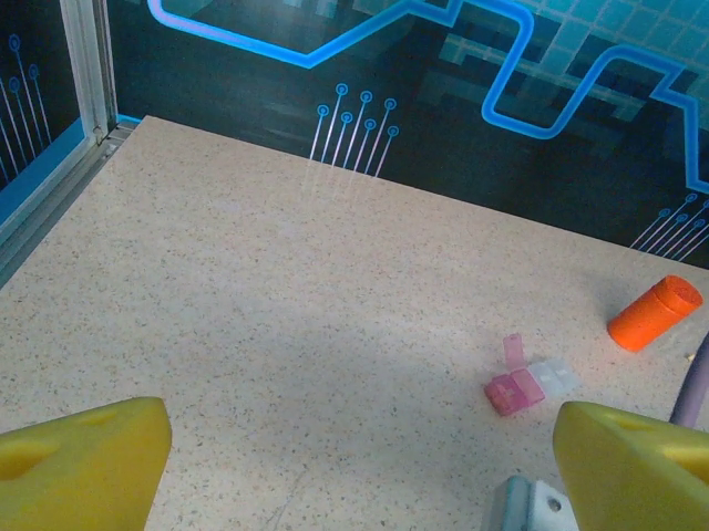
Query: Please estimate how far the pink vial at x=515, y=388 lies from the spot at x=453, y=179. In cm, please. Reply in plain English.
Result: The direct distance between the pink vial at x=515, y=388 and the spot at x=453, y=179 works out to 37.0 cm.
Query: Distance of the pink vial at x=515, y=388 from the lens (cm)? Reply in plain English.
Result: Measured from the camera, the pink vial at x=515, y=388 is 47.2 cm away.
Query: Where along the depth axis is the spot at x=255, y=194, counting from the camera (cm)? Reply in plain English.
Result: Along the camera's viewing axis, the spot at x=255, y=194 is 60.1 cm out.
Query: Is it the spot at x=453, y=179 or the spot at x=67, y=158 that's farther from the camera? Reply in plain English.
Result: Between the spot at x=453, y=179 and the spot at x=67, y=158, the one lying at greater depth is the spot at x=453, y=179.
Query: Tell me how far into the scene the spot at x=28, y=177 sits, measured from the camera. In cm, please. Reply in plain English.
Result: The picture puts the spot at x=28, y=177 at a depth of 52.2 cm.
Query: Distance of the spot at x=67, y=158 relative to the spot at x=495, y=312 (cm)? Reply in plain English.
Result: Taking depth into account, the spot at x=495, y=312 and the spot at x=67, y=158 are 61.2 cm apart.
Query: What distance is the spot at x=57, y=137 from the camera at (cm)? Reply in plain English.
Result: The estimated depth of the spot at x=57, y=137 from the camera is 57.7 cm.
